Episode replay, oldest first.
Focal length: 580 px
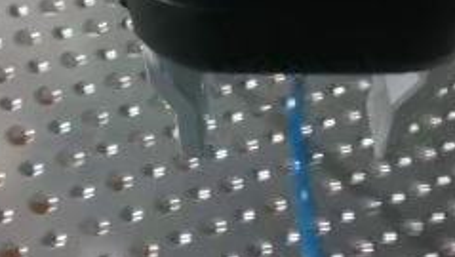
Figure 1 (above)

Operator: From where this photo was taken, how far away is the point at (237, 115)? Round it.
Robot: Approximately 25 centimeters.
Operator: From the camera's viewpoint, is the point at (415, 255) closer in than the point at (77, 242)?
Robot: no
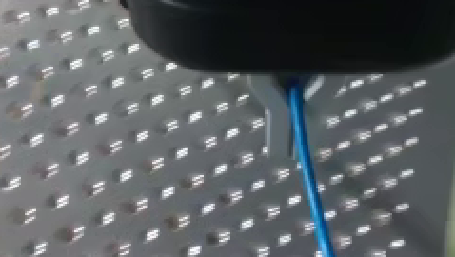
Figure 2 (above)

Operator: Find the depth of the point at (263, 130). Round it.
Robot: The point at (263, 130) sits about 29 centimeters away.
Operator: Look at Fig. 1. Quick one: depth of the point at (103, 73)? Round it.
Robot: It's about 25 centimeters away.
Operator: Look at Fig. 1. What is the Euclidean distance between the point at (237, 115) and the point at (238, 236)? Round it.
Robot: The distance is about 6 centimeters.
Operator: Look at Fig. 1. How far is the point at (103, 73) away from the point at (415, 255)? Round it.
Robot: ~15 centimeters
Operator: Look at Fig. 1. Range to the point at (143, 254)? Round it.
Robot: 21 centimeters, roughly.
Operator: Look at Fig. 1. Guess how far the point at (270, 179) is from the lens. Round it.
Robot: 24 centimeters from the camera.
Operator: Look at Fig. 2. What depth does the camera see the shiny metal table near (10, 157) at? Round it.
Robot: The camera is 24 centimeters from the shiny metal table near (10, 157).
